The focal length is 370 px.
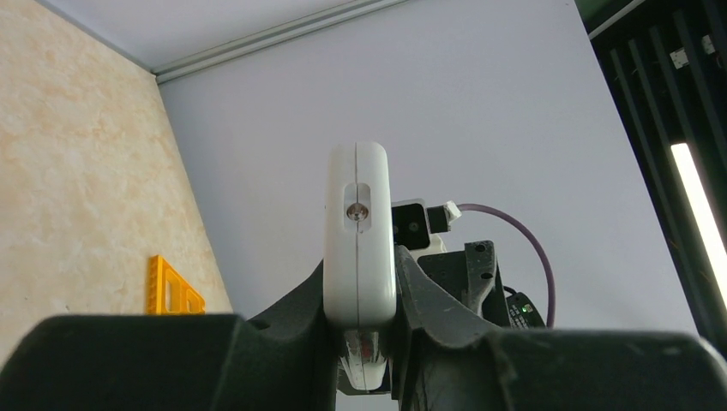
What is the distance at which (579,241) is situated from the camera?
0.814 meters

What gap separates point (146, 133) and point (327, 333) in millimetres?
701

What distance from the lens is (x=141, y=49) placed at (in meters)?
0.714

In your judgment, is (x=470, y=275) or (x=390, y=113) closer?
(x=470, y=275)

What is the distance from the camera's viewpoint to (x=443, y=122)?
82.3cm

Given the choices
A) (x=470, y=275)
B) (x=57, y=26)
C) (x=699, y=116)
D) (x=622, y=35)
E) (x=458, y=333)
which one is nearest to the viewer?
(x=458, y=333)

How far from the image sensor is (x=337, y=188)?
0.097m

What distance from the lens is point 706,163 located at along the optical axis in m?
1.870

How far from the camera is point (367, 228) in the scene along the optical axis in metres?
0.091

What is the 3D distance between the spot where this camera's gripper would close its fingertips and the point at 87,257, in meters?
0.433

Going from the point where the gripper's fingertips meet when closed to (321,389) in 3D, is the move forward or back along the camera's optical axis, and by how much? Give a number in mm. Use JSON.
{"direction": "back", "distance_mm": 59}

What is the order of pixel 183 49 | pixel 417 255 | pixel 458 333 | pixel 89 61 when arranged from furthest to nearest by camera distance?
pixel 183 49 > pixel 89 61 > pixel 417 255 > pixel 458 333

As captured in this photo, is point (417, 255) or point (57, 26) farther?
point (57, 26)

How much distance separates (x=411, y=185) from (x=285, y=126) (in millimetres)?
308

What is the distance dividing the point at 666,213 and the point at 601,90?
1.921 meters

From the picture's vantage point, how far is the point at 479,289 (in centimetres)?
24.8

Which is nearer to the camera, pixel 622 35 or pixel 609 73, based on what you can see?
pixel 622 35

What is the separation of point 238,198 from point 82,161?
0.354 m

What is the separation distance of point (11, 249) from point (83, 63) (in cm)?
33.2

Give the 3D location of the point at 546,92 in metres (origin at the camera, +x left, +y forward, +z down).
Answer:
(-0.396, 0.824, -0.252)

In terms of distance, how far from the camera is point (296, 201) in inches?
32.15

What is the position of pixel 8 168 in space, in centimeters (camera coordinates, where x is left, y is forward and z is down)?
(36.3, 36.9, -3.8)

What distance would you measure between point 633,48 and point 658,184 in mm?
818

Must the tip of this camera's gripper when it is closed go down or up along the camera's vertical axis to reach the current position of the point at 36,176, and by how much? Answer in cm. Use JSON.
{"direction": "up", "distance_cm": 5.0}

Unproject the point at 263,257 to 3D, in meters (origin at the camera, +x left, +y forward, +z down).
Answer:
(0.232, 0.812, 0.114)

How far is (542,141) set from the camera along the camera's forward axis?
82.1cm

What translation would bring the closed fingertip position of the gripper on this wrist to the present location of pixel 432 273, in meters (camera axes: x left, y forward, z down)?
(-0.049, 0.139, 0.034)
